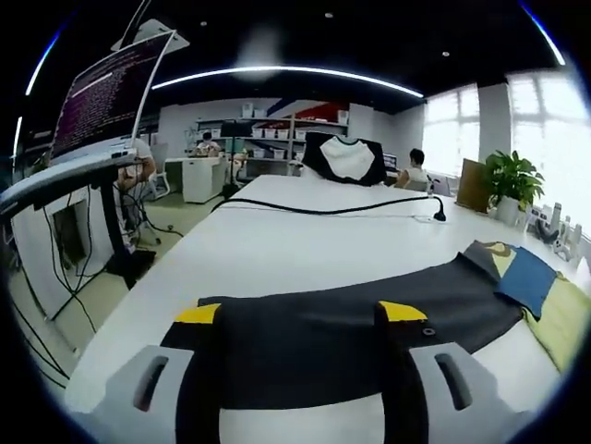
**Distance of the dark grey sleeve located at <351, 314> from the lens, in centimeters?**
~13 centimeters

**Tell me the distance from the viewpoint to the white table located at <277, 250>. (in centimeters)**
~22 centimeters

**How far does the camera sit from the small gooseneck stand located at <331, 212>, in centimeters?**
~37 centimeters

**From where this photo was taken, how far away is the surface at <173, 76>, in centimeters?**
~255 centimeters

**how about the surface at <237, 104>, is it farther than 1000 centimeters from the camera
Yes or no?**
No

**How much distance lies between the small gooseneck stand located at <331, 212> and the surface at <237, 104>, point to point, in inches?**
~215 inches

